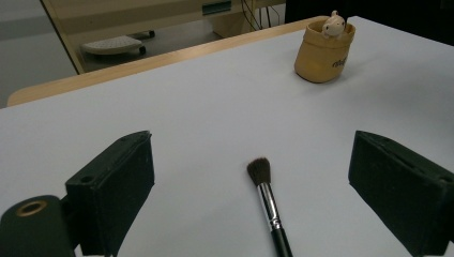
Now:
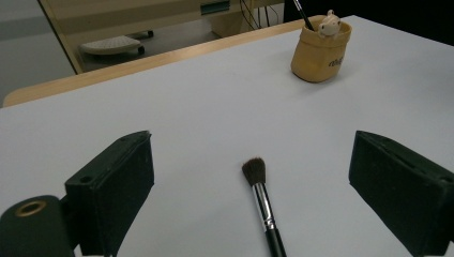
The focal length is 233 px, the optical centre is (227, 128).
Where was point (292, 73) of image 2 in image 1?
[296, 73]
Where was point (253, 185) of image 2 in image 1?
[258, 185]
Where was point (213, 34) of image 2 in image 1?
[214, 35]
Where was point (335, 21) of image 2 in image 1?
[339, 22]
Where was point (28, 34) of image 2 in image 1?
[30, 34]
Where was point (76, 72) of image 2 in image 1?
[78, 72]
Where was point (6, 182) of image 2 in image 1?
[12, 181]
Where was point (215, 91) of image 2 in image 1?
[219, 91]
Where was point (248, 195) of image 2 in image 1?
[254, 195]
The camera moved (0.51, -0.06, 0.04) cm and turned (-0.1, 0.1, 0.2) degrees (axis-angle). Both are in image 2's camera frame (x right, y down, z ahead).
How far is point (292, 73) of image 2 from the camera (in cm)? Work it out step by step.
In image 1: (296, 73)
Lens distortion: small
With the camera's turn undone = (296, 73) rotated by (0.1, -0.1, -0.2) degrees = (295, 72)
Shift in x = 295 - 292 = 3 px, too small to triangulate
Estimated depth ~ 40.7 cm
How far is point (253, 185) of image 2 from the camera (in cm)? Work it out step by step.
In image 1: (258, 185)
Lens distortion: small
With the camera's turn undone = (258, 185) rotated by (0.1, -0.1, -0.2) degrees = (258, 184)
Shift in x = 258 - 253 = 5 px, too small to triangulate
Estimated depth ~ 23.0 cm
